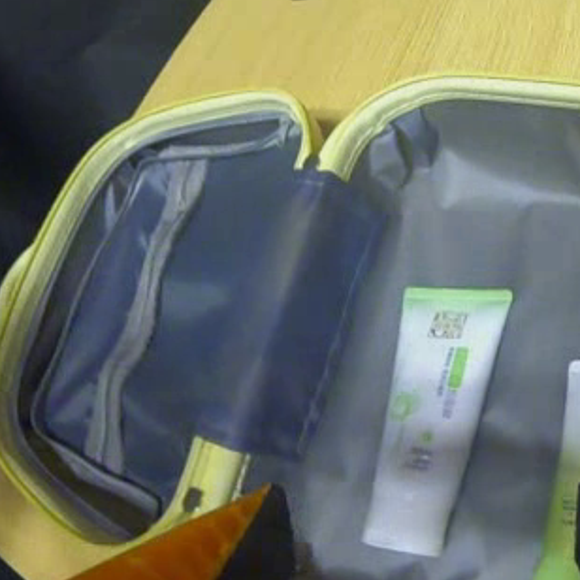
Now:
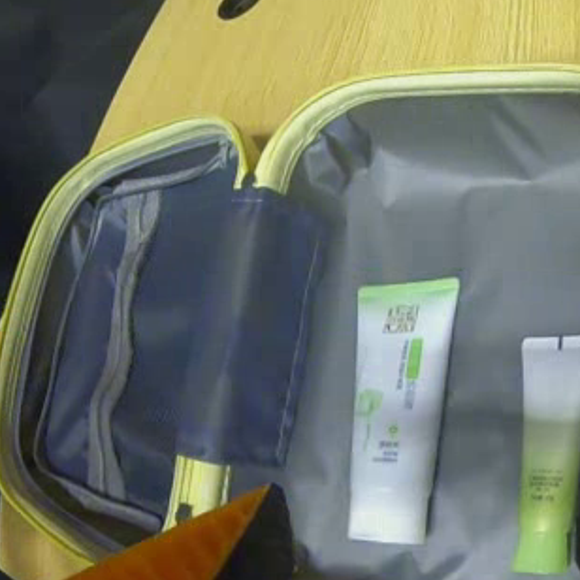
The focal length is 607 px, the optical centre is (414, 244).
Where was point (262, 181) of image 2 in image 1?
[326, 165]
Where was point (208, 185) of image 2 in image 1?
[262, 161]
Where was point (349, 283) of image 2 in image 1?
[396, 281]
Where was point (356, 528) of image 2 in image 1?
[372, 533]
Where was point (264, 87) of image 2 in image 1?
[328, 72]
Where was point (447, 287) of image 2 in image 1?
[499, 298]
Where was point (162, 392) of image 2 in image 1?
[185, 368]
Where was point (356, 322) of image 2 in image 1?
[400, 323]
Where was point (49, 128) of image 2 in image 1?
[94, 86]
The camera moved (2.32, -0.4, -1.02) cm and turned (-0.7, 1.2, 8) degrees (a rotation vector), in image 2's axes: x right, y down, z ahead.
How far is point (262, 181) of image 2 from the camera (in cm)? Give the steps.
Same point in image 1: (326, 165)
Lens distortion: too large to triangulate
Depth ≈ 32.8 cm
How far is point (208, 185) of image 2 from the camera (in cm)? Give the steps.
Same point in image 1: (262, 161)
Lens distortion: too large to triangulate
Depth ≈ 37.8 cm
